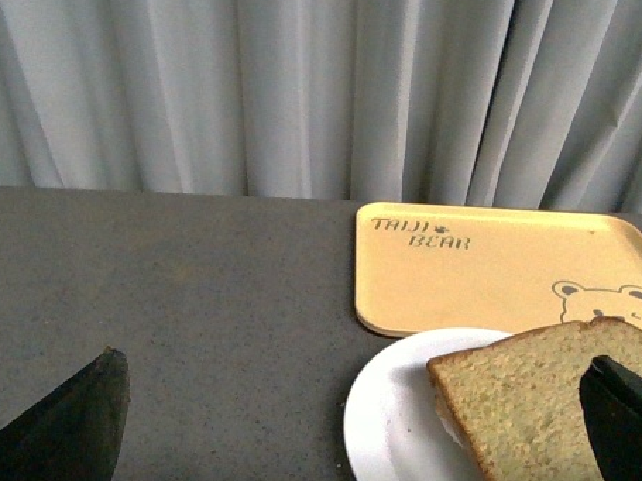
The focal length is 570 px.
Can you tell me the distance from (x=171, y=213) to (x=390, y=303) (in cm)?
29.7

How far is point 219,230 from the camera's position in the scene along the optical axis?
63.1 cm

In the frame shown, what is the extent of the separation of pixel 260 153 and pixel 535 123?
0.31 meters

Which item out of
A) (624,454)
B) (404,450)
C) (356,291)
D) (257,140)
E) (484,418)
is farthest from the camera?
(257,140)

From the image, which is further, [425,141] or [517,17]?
[425,141]

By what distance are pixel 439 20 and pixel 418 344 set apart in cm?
35.6

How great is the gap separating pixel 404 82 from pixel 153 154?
0.987ft

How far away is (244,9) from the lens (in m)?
0.58

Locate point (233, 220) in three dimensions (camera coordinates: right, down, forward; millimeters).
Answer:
(-102, -23, 652)

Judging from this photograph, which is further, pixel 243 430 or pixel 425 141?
pixel 425 141

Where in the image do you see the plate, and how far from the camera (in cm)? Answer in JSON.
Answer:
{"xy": [392, 433], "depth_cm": 37.2}

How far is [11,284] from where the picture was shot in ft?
1.73

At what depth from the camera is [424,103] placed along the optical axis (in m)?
0.65

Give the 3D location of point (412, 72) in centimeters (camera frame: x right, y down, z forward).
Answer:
(9.8, -18.1, 61.4)

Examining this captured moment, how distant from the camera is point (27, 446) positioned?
72mm

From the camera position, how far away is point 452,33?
60.1 centimetres

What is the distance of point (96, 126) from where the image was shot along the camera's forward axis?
675mm

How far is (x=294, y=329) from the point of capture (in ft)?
1.57
